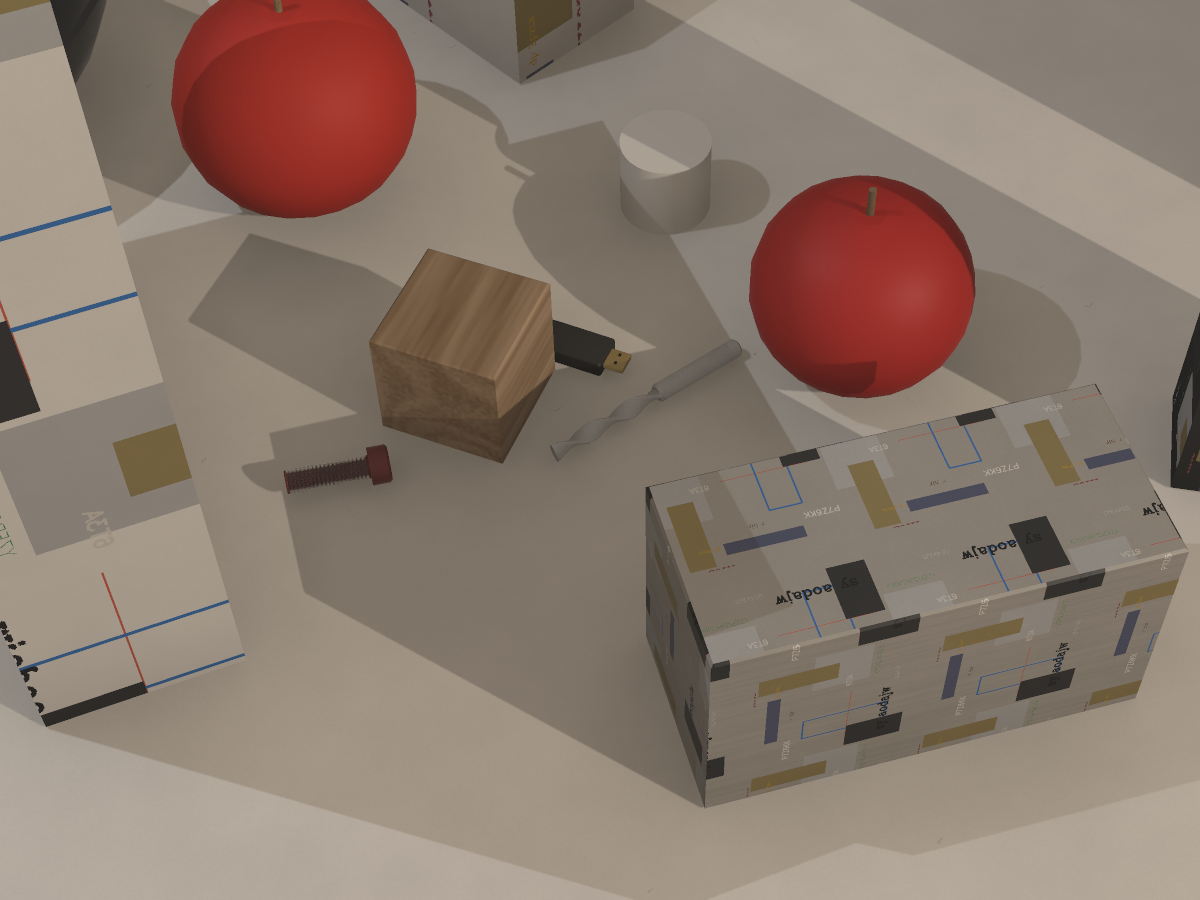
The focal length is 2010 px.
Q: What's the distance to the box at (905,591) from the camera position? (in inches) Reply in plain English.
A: From the lens, the box at (905,591) is about 20.5 inches away.
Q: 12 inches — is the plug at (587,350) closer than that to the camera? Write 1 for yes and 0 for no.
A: 0
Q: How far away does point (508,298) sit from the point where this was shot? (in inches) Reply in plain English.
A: The distance from the camera to point (508,298) is 24.9 inches.
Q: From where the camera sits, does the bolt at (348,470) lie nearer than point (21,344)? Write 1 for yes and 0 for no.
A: 0
